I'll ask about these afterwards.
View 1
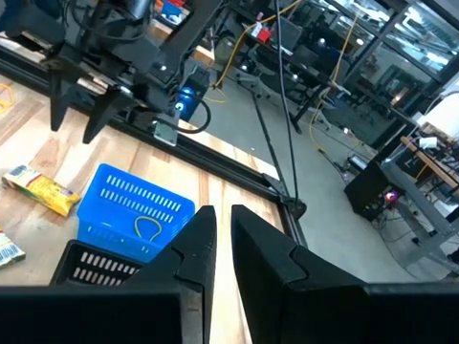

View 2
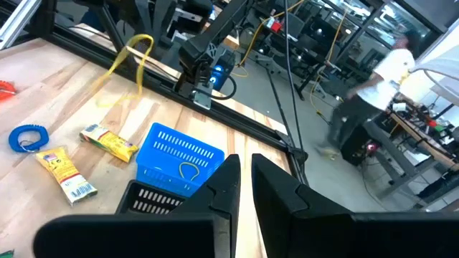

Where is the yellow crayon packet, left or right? left
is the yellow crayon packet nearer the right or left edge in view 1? left
